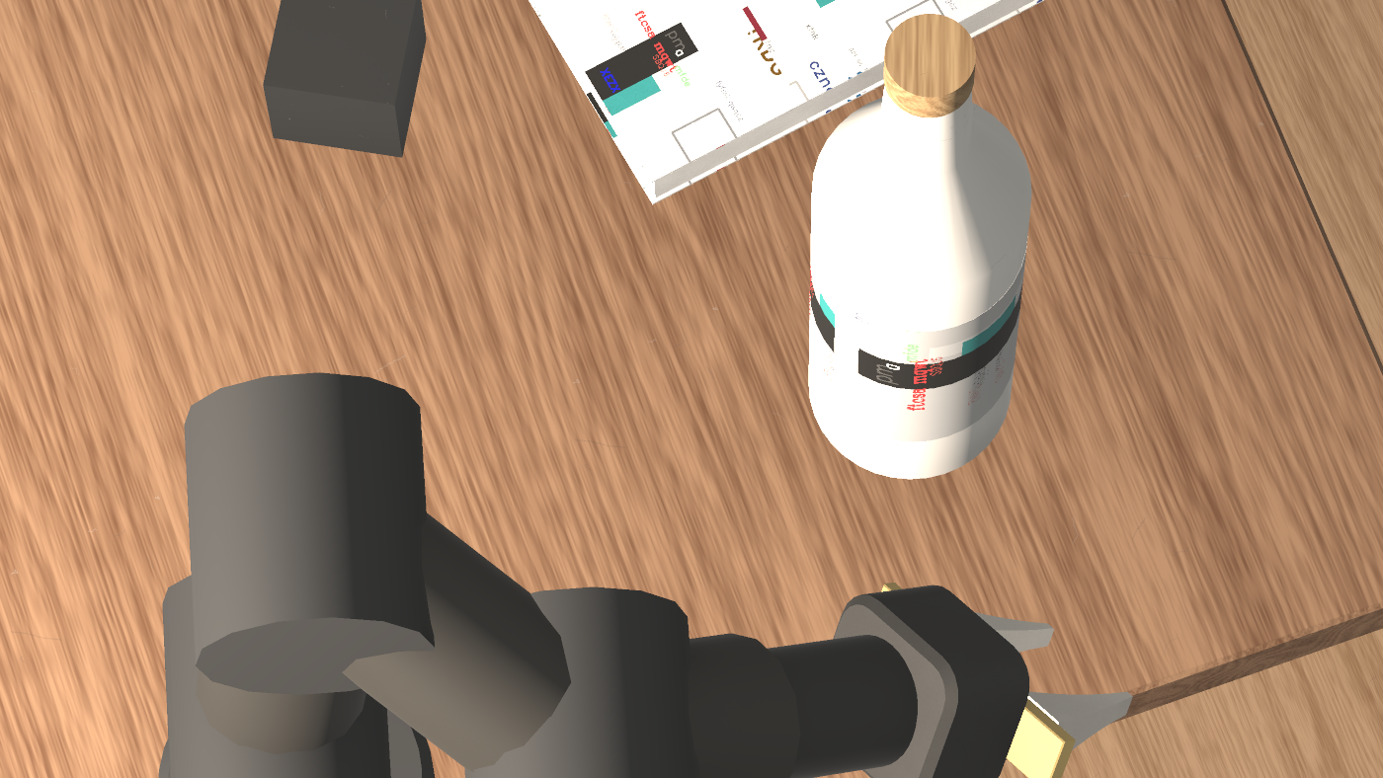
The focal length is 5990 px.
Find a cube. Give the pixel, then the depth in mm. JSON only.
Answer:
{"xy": [345, 72], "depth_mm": 2234}

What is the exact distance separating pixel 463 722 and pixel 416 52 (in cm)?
42.9

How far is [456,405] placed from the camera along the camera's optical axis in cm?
224.0

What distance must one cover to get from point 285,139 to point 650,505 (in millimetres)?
203

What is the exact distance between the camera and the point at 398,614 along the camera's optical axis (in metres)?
1.876

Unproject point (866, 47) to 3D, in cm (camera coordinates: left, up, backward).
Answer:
(-6.6, 12.9, -226.6)

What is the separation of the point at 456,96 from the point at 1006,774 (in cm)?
93.3

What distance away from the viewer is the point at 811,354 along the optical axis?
86.30 inches

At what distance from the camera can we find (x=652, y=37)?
2269 millimetres

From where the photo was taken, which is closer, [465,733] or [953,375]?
[465,733]

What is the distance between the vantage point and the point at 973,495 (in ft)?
7.299

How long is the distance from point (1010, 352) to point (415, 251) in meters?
0.243

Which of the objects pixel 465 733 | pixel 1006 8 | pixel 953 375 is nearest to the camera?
pixel 465 733

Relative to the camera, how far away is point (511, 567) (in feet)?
7.273

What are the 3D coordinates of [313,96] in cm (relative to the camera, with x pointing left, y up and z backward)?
(14.1, 10.9, -223.5)

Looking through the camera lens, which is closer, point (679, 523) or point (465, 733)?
point (465, 733)

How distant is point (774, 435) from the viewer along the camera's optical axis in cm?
223.4

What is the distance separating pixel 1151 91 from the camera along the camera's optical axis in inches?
89.85
